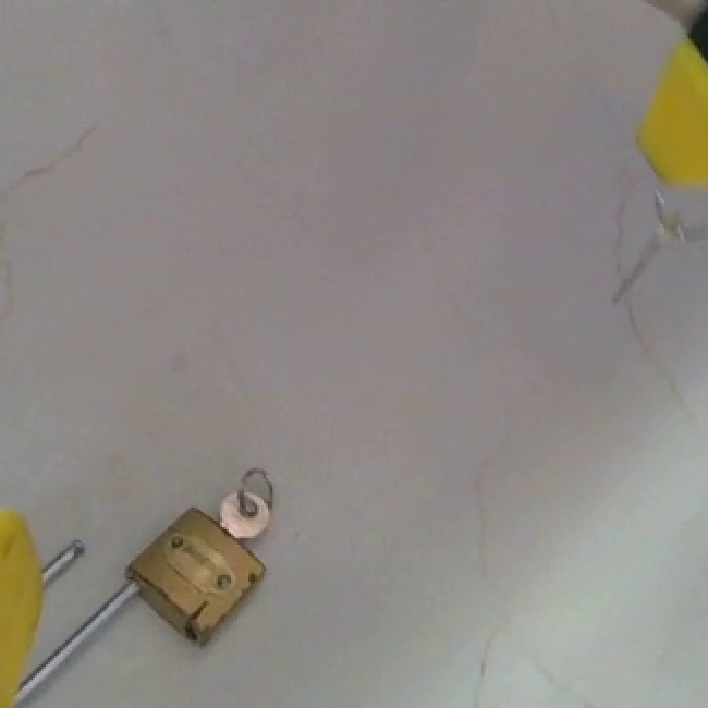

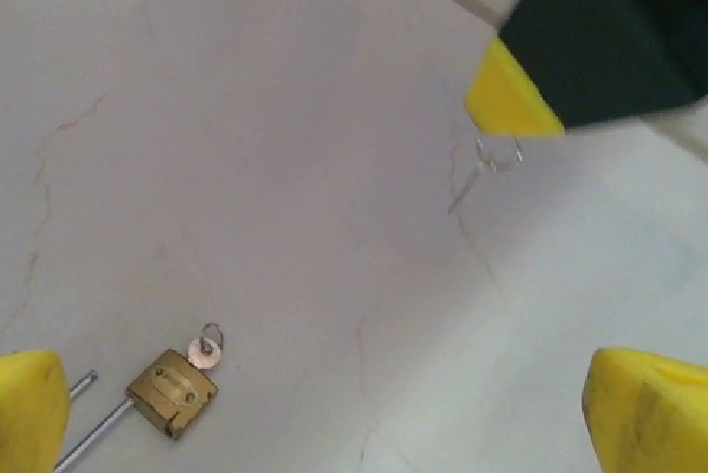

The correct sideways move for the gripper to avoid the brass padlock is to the right.
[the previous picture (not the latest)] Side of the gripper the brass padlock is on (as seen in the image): left
